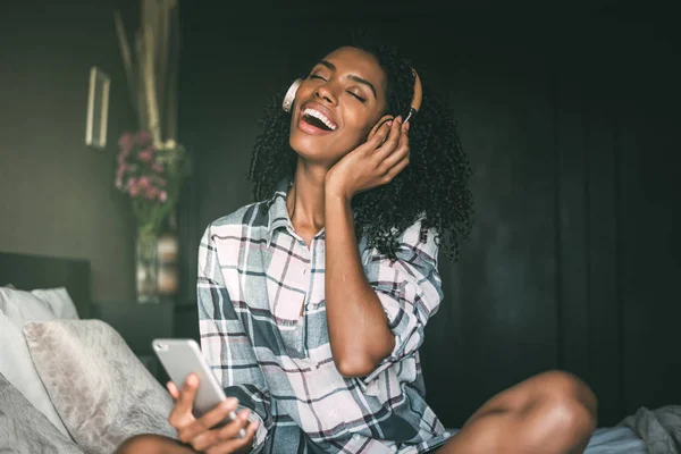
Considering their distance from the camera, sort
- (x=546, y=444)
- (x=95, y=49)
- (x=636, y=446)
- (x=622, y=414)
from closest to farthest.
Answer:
(x=546, y=444), (x=636, y=446), (x=95, y=49), (x=622, y=414)

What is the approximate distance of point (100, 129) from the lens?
327 cm

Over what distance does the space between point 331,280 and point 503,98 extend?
2.84 metres

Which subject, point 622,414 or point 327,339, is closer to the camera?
point 327,339

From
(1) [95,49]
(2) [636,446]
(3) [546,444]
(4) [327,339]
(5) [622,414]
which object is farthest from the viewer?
(5) [622,414]

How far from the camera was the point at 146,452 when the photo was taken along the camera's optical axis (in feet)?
3.99

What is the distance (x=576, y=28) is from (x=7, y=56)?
278 cm

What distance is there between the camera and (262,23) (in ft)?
13.8

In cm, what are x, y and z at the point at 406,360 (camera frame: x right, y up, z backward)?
(14, -28, -165)

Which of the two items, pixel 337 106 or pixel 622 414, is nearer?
pixel 337 106

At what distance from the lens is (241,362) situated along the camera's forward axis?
5.31ft

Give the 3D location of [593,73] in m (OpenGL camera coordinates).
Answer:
(1.28, 0.78, -4.00)

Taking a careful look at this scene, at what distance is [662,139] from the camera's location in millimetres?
3938

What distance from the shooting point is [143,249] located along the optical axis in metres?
3.51

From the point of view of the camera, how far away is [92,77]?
3.15m

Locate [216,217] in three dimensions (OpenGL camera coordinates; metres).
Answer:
(-0.66, 0.05, -4.16)

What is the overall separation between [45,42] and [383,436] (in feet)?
6.22

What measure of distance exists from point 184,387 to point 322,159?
0.71 meters

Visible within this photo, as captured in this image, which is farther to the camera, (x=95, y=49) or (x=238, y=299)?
(x=95, y=49)

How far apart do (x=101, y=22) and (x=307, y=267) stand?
2175mm

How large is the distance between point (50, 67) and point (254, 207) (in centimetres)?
135

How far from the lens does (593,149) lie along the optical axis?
3994 mm

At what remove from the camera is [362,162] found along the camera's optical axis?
159 centimetres
